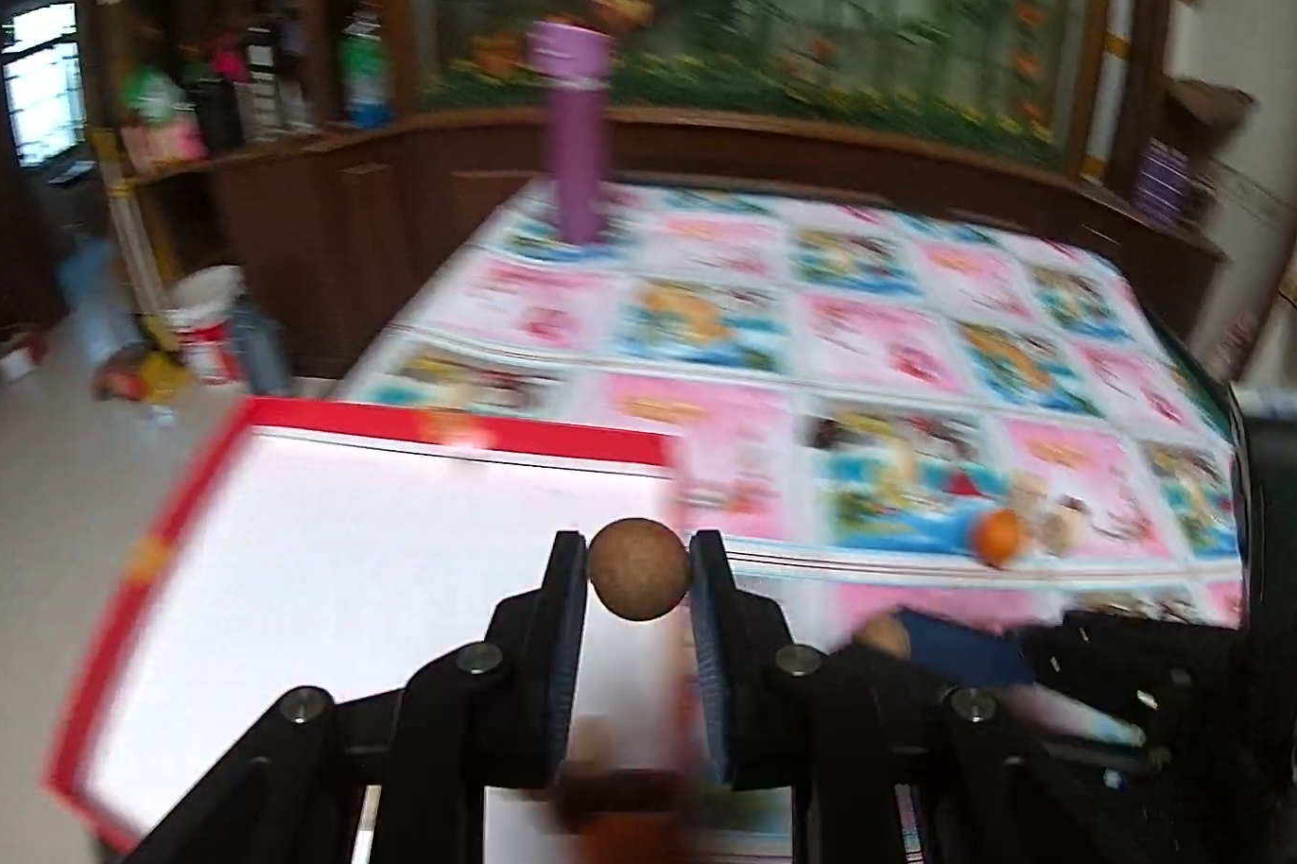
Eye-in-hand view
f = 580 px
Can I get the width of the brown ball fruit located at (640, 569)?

1.9 centimetres

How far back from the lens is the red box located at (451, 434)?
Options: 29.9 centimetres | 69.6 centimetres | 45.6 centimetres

29.9 centimetres

